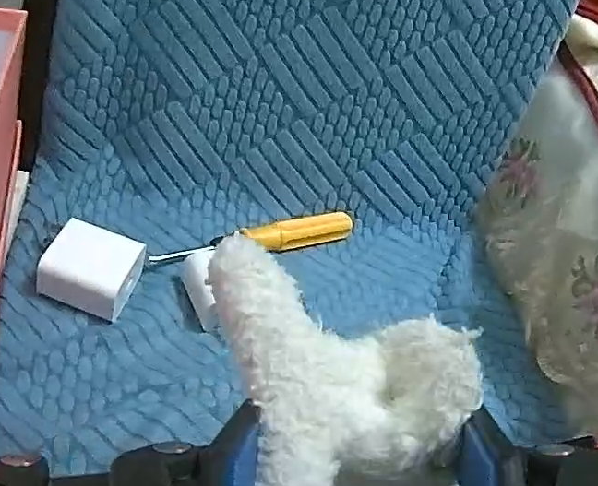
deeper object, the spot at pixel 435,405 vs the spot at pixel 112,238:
the spot at pixel 112,238
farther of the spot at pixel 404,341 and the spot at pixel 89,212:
the spot at pixel 89,212
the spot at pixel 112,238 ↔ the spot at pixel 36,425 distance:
13 cm
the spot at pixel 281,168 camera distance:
50 cm
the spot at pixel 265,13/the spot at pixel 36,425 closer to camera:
the spot at pixel 36,425
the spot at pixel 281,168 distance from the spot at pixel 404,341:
36 cm
